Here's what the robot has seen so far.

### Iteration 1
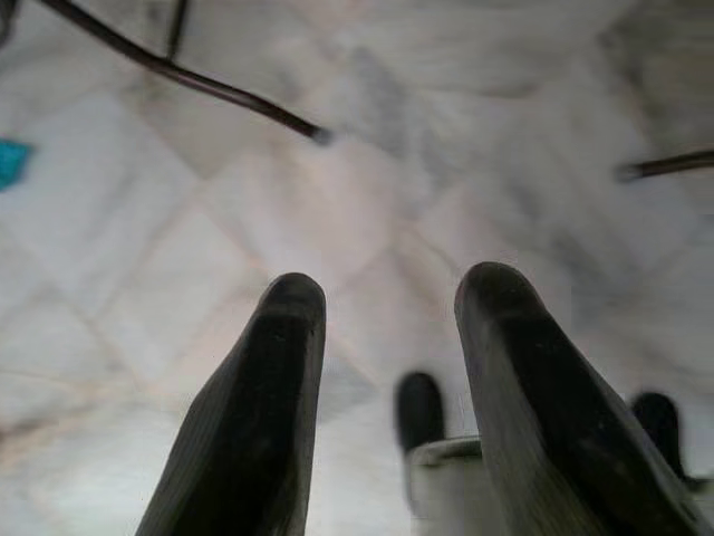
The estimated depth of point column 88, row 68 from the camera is 0.812 m.
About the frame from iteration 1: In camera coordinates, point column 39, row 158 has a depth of 0.795 m.

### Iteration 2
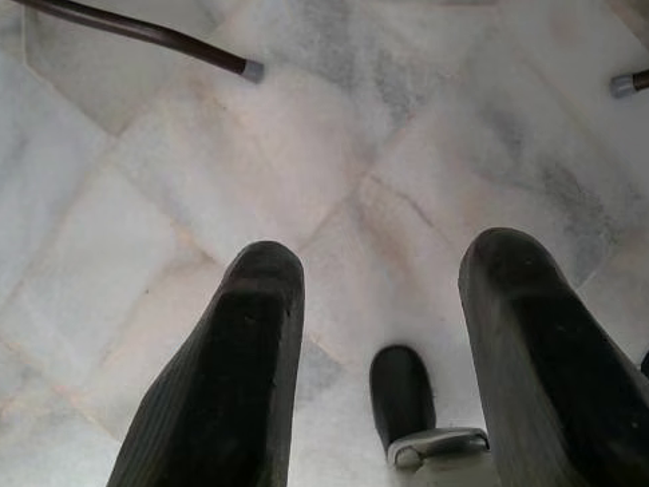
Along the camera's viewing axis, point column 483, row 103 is 0.668 m out.
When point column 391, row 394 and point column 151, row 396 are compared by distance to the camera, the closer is point column 151, row 396.
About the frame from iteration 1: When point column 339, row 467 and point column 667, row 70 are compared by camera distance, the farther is point column 667, row 70.
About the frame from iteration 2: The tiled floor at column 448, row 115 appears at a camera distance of 0.671 m.
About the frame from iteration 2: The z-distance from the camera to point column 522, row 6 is 0.674 m.
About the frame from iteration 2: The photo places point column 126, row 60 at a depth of 0.713 m.
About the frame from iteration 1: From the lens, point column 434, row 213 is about 0.685 m away.
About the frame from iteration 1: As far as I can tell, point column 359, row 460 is 0.642 m from the camera.
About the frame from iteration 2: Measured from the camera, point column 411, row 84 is 0.678 m away.
